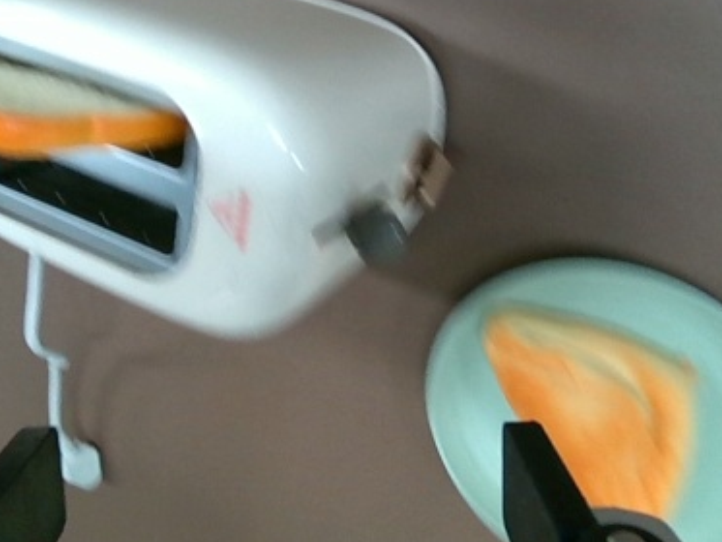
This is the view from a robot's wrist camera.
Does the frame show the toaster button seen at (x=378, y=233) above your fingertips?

Yes.

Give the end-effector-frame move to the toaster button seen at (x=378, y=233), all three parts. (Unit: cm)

Right by 2.6 cm, up by 0.4 cm, forward by 15.5 cm.

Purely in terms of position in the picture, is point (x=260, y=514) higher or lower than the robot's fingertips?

Lower.

